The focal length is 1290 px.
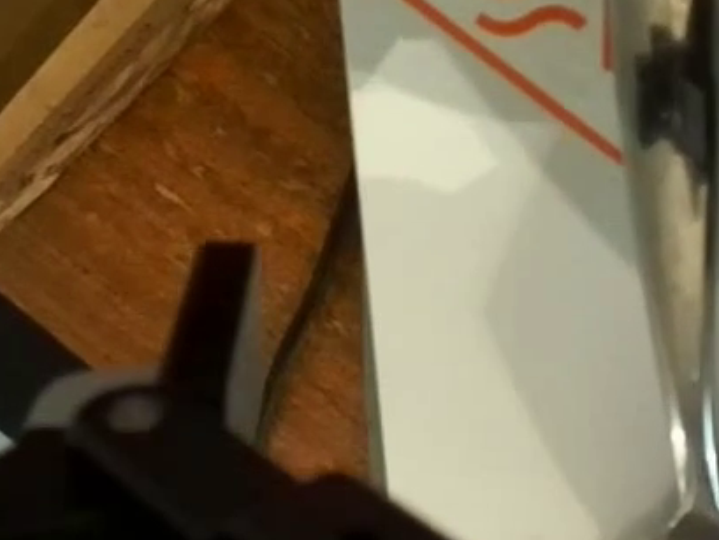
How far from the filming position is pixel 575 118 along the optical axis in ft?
0.637

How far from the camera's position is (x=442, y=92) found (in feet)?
0.665

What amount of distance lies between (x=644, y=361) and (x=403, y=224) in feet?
0.149

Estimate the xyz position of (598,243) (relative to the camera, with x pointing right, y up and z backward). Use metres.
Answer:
(0.038, 0.004, -0.203)

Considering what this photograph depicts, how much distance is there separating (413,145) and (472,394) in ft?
0.158

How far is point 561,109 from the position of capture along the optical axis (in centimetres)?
19.5

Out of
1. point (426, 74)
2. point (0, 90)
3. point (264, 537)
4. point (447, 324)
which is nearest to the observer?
point (264, 537)

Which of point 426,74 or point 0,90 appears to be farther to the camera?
point 0,90

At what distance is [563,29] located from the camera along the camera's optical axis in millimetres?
187

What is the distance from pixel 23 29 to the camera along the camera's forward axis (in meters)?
0.486

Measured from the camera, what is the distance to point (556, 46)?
18.9 cm

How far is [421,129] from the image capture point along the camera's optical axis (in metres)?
0.208

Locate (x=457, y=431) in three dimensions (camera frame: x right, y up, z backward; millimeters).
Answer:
(18, -29, -236)

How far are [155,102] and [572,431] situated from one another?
0.310 m

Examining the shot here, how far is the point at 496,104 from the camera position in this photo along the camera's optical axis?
0.654ft

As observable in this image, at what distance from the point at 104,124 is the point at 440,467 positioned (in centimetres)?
28.5

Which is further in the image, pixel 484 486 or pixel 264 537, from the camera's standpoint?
pixel 484 486

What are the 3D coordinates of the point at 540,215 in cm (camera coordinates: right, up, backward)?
(2.9, 0.9, -20.6)

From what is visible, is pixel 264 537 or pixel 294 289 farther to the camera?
pixel 294 289

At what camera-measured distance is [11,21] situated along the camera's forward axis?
487 mm

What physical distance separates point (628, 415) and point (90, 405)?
0.120m

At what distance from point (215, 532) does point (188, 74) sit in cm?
40.1

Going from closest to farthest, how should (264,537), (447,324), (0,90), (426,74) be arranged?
(264,537), (426,74), (447,324), (0,90)
